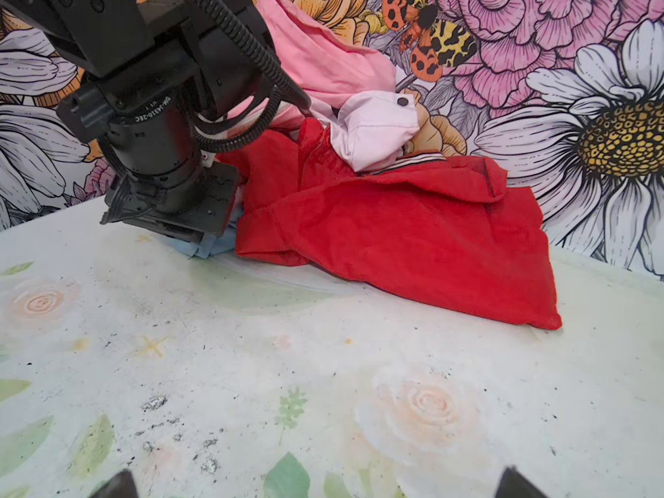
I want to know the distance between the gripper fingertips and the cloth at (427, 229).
approx. 34.2 cm
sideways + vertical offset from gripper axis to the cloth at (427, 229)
right 12.6 cm, down 4.0 cm
